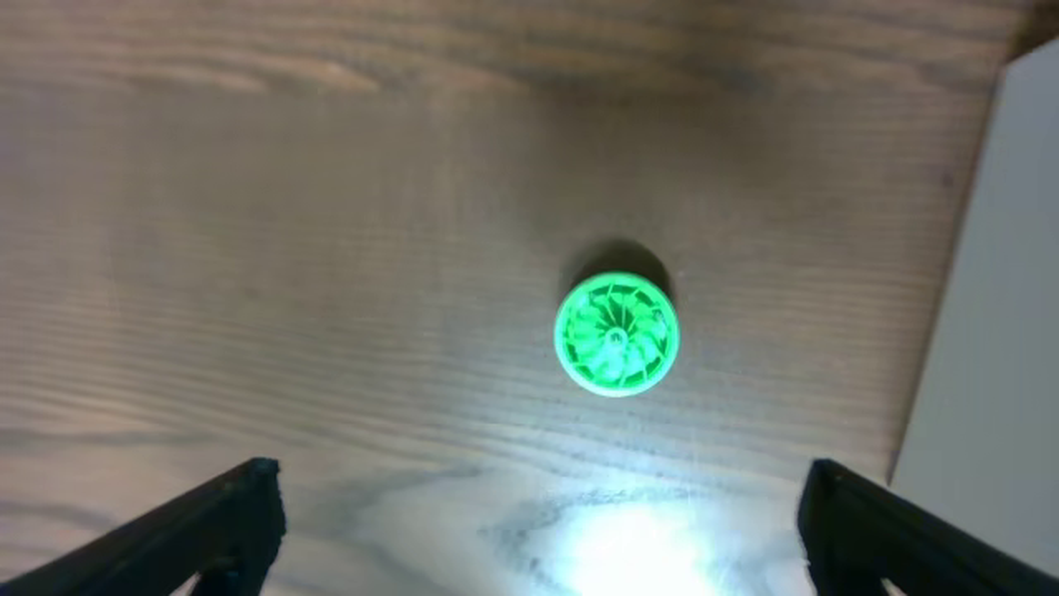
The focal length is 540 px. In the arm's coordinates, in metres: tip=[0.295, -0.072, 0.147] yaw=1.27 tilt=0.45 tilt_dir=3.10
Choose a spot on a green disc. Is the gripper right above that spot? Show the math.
Green disc: pixel (616, 322)
Spot straight below the gripper: (570, 371)
Offset right in the image: about 0.018 m
Offset up in the image: about 0.021 m
Image right, in the arm's axes = (cos(yaw), sin(yaw)) = (cos(1.27), sin(1.27)) = (0.296, 0.955)
Image up, in the arm's axes = (-sin(yaw), cos(yaw)) = (-0.955, 0.296)
Move = offset right * image right + offset up * image up = 0.018 * (0.296, 0.955) + 0.021 * (-0.955, 0.296) = (-0.015, 0.023) m
Target = tip + move = (0.295, -0.072) + (-0.015, 0.023) = (0.280, -0.049) m
Length of the move = sqrt((-0.015)^2 + 0.023^2) = 0.027 m
Lined up (within 0.02 m)? 0.027 >= 0.02, so no
